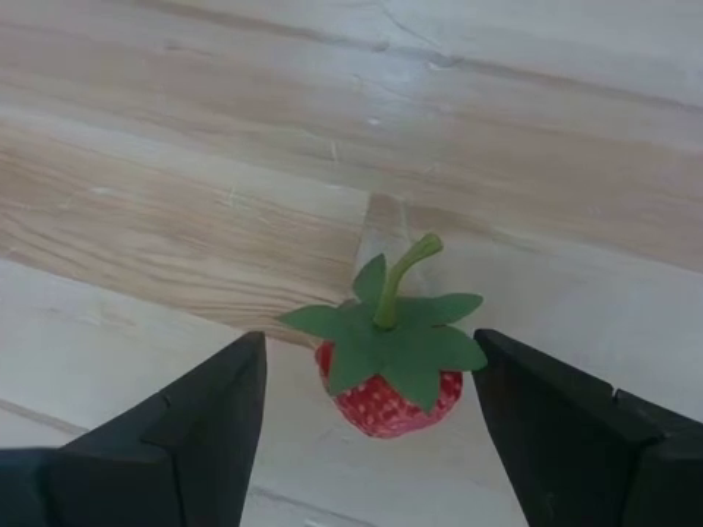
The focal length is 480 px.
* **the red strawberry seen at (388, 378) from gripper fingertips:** 1.9 centimetres
